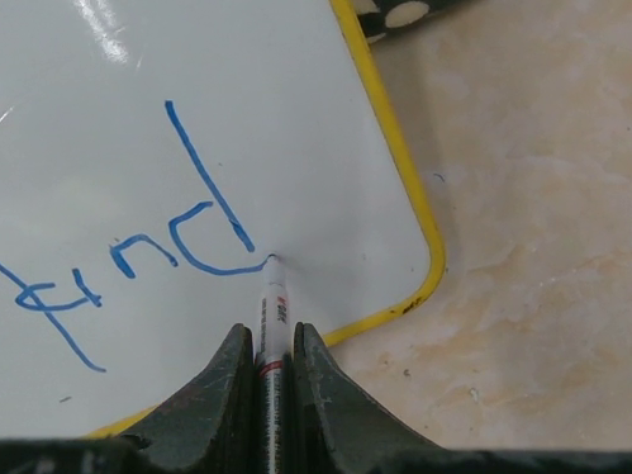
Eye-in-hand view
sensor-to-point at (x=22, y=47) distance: 16.9 cm
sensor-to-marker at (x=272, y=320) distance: 14.7 cm
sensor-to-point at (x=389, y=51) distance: 32.4 cm
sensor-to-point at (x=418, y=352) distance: 25.4 cm
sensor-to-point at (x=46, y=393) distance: 23.2 cm
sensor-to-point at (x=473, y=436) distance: 23.9 cm
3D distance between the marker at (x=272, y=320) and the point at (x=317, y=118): 7.6 cm
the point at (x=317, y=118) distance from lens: 18.9 cm
